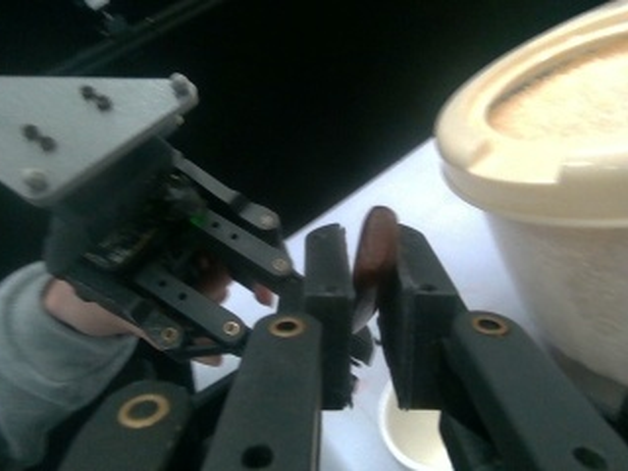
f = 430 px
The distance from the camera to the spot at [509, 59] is 25.8cm.
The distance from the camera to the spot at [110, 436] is 5.2cm.
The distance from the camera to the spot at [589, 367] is 21.5cm.
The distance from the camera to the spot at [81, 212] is 16.0cm.
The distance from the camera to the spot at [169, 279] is 17.7cm.
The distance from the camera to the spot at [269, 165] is 119.7cm.
